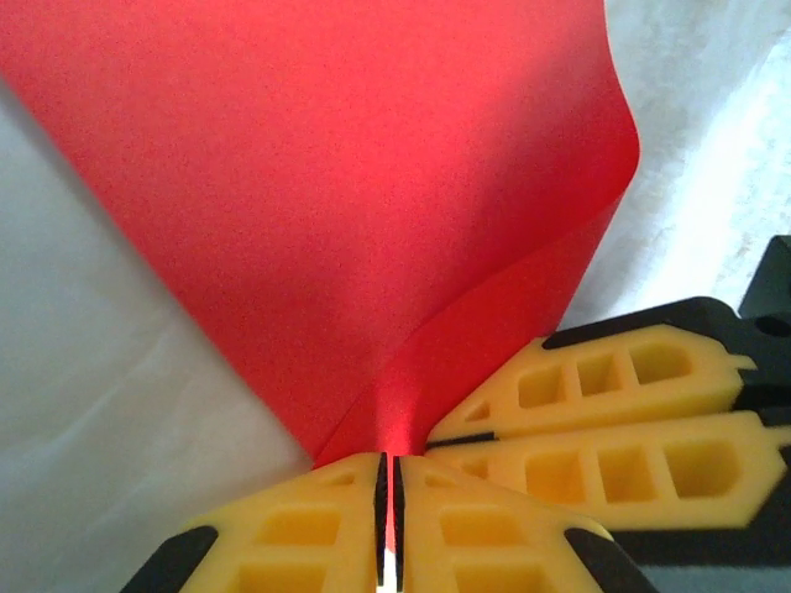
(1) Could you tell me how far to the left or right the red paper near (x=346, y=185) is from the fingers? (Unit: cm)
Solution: Left by 0.7 centimeters.
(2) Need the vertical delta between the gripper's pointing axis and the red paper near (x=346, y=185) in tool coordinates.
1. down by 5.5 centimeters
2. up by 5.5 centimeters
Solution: 2
